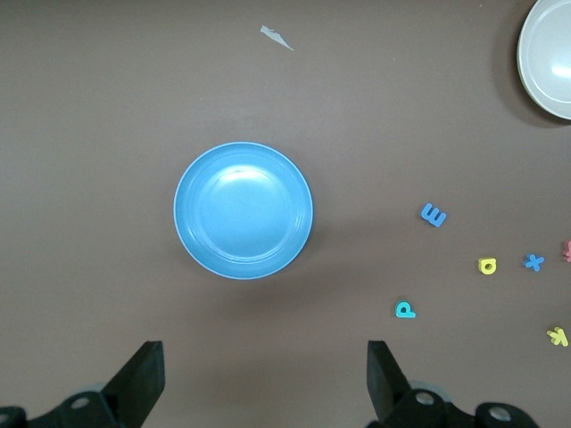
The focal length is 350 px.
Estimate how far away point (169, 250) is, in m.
0.52
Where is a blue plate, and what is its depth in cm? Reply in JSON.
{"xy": [244, 205], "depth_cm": 50.7}
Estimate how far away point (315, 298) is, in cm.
53.7
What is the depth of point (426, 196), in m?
0.52
